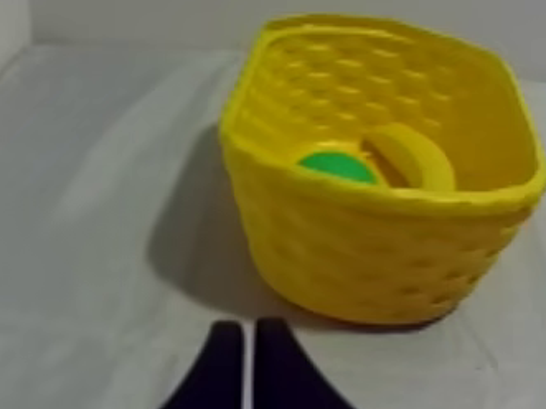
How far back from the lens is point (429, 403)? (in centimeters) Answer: Around 32.5 cm.
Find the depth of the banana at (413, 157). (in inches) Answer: Around 18.2 in.
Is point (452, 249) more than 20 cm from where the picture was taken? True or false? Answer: true
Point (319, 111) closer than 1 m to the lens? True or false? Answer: true
